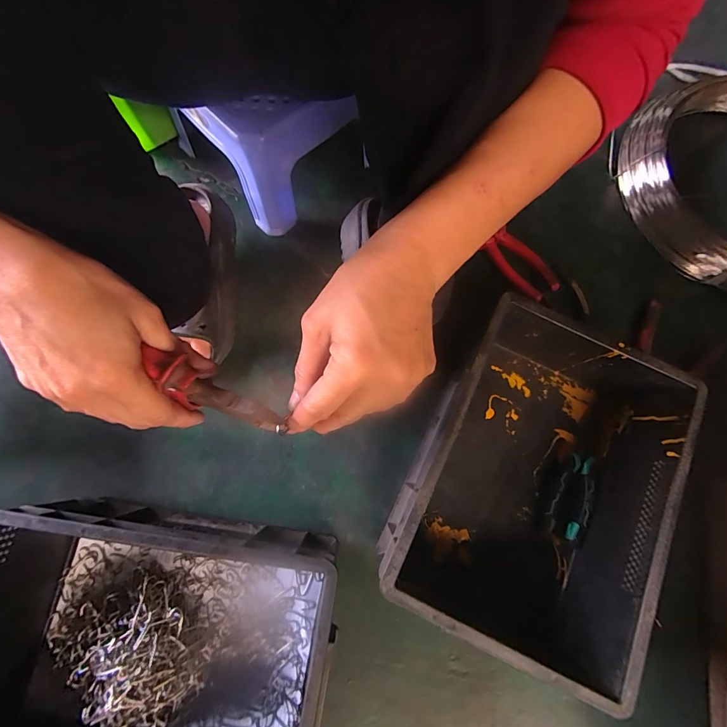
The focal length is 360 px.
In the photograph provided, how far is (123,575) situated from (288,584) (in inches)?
7.60

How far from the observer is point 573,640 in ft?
1.257

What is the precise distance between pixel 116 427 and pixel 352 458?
0.310m

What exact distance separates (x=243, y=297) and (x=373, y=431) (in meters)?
0.266

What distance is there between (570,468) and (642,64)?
0.420 m

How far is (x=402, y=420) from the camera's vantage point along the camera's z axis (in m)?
0.492

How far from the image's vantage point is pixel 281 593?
442 mm

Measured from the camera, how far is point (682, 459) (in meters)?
0.364

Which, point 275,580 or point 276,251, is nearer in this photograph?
point 275,580

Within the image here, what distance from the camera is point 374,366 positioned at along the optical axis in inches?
7.10

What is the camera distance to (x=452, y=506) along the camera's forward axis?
1.494 feet

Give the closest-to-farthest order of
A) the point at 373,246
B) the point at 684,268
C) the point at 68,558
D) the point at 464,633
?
the point at 373,246, the point at 464,633, the point at 68,558, the point at 684,268

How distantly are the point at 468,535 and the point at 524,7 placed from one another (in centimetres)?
48.1

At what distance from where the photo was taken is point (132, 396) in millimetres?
209

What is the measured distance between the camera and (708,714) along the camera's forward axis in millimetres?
427

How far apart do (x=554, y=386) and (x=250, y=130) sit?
0.502 meters

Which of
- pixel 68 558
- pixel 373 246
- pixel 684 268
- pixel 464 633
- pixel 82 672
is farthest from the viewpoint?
pixel 684 268

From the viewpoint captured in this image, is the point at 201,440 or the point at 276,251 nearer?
the point at 201,440

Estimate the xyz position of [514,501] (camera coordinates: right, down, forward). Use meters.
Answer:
(0.197, 0.179, 0.464)

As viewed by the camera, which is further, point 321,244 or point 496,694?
point 321,244

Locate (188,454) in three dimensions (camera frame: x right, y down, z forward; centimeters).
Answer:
(-22.5, 11.7, 47.4)

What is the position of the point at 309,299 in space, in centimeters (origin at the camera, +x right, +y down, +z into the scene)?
(-7.7, -9.4, 52.4)

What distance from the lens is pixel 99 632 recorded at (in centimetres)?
37.9
